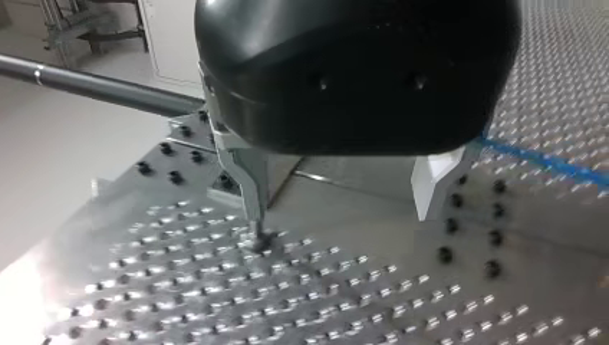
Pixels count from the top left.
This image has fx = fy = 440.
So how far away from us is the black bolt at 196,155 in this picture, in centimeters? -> 36.5 cm
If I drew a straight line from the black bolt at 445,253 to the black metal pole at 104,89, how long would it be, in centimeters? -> 44.6 cm
